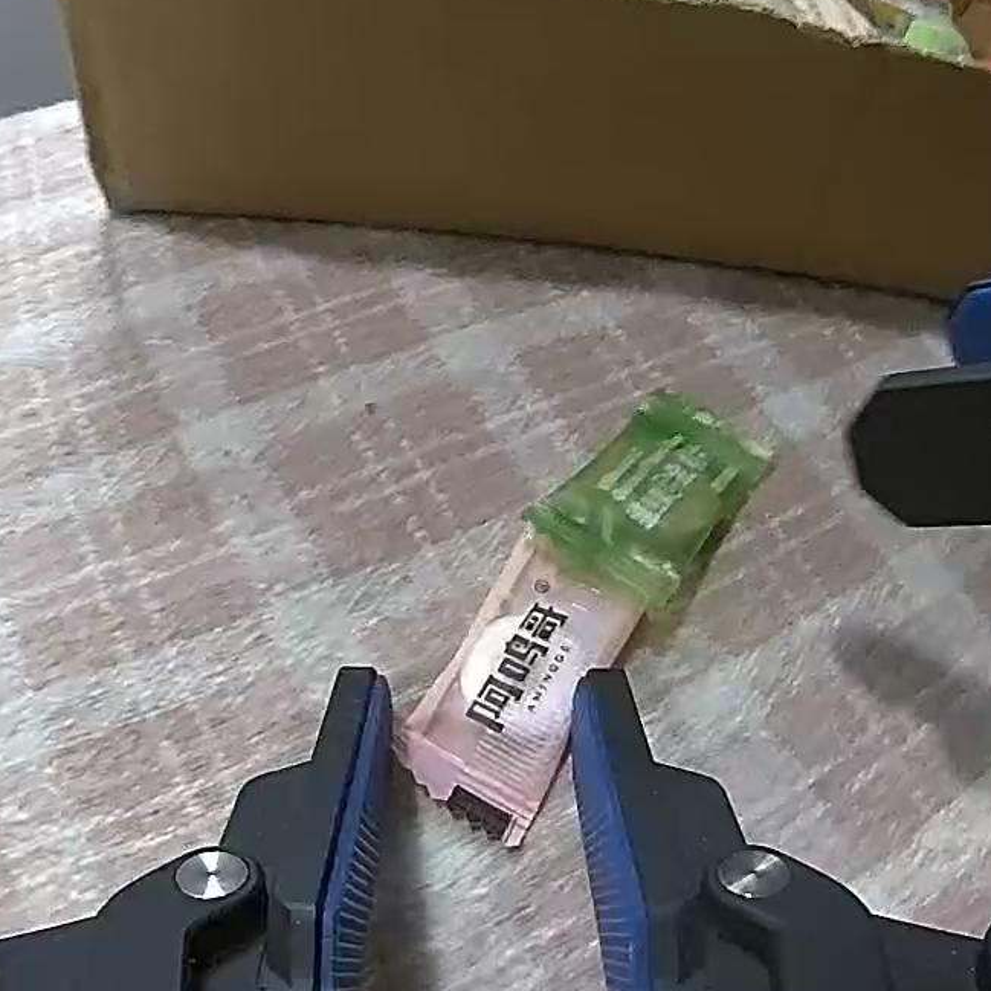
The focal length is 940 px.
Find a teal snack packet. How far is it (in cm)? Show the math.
Location: (639, 518)
Edge pixels: (592, 460), (717, 541)
Size in the image = √((717 − 592)² + (541 − 460)²) = 149 px
Actual size ≈ 2.4 cm
Depth = focal length × actual size / size in the image = 940 × 2.4 / 149 = 15.1 cm
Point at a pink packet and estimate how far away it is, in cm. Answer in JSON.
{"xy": [486, 738], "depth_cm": 12.6}
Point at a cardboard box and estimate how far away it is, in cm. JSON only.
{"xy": [367, 90], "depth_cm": 15.7}
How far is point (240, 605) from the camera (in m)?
0.14
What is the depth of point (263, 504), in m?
0.15
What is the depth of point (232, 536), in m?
0.14
